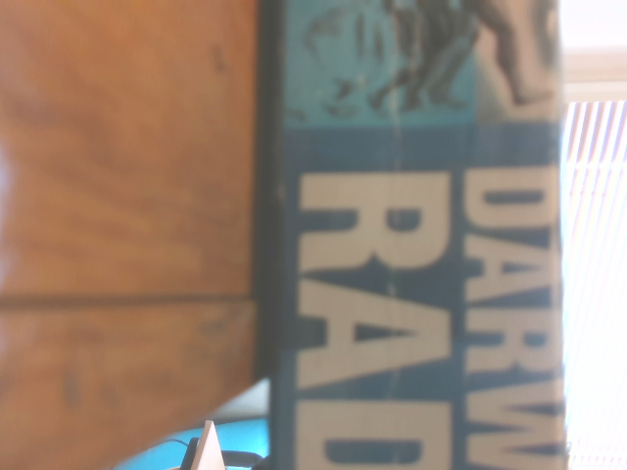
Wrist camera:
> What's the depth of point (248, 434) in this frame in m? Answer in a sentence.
Point (248, 434) is at a depth of 1.79 meters.
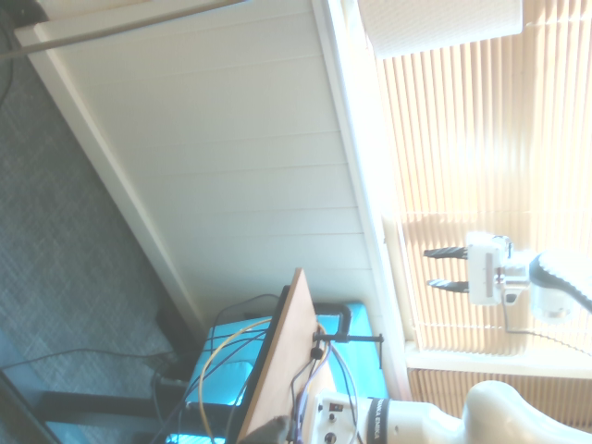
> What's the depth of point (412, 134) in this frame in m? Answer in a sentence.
Point (412, 134) is at a depth of 1.48 meters.
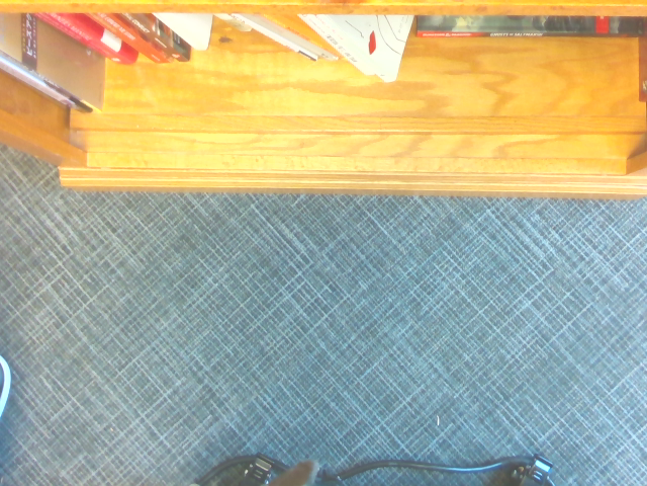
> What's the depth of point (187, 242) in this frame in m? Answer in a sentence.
Point (187, 242) is at a depth of 1.05 meters.
